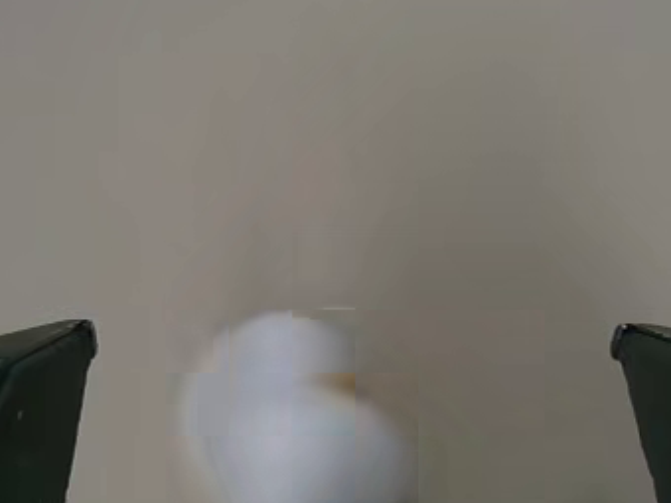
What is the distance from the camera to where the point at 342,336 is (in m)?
0.205

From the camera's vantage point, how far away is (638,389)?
0.334 ft

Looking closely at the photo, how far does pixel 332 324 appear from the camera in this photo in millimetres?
209

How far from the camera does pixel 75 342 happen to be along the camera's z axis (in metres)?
0.095
